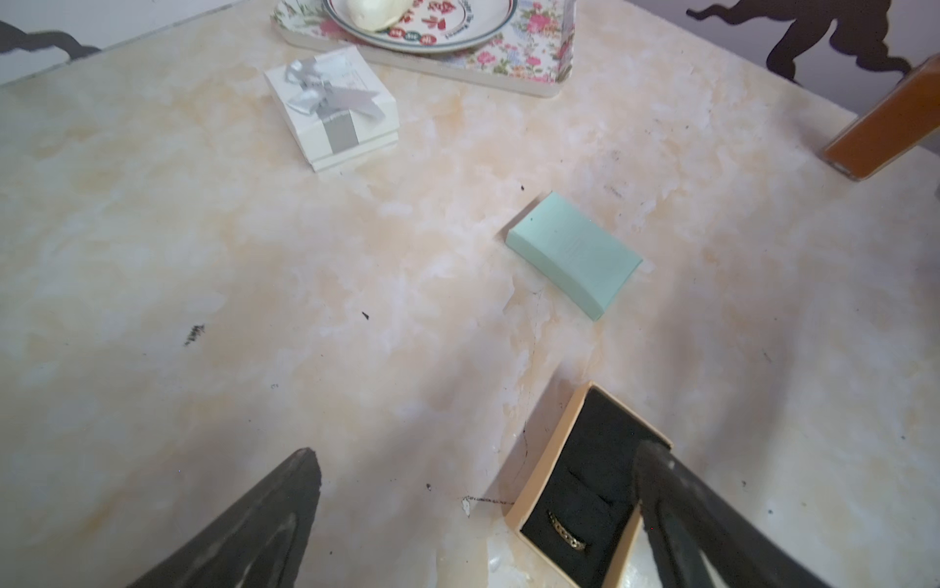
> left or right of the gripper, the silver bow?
Left
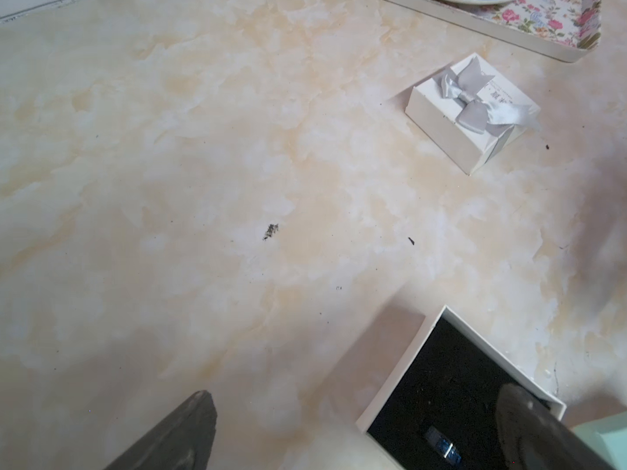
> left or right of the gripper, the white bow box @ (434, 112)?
Right
